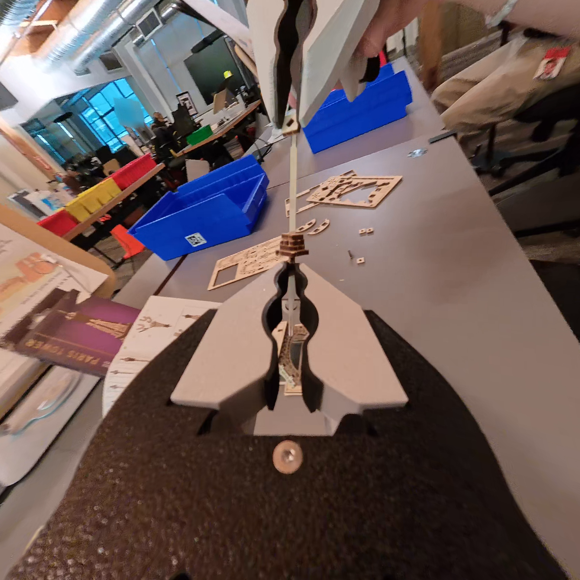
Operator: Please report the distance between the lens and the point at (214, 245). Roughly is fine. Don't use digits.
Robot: Fifty-six centimetres
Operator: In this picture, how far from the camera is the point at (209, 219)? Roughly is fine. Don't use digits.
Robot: Fifty centimetres
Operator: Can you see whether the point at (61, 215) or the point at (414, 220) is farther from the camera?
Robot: The point at (61, 215)
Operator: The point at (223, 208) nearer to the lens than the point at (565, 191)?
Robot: No
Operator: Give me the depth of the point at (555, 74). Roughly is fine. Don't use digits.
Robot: Sixty-nine centimetres
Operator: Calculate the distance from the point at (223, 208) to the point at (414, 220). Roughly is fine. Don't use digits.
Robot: Thirty-four centimetres
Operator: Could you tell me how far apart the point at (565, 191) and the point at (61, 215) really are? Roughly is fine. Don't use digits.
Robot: Two hundred six centimetres
